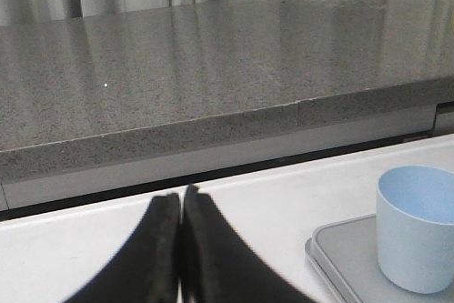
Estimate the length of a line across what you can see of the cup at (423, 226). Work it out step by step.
Real size ≈ 10.1 cm
Edge pixels: (423, 166), (423, 293)
Size in the image = 293 − 166 = 127 px
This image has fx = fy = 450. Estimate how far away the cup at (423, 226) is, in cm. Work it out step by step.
Distance = focal length × real size / size in the image = 450 × 10.1 / 127 = 35.8 cm
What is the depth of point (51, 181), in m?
0.54
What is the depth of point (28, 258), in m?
0.49
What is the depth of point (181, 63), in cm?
72.7
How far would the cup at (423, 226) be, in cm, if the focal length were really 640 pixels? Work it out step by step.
Distance = focal length × real size / size in the image = 640 × 10.1 / 127 = 50.9 cm
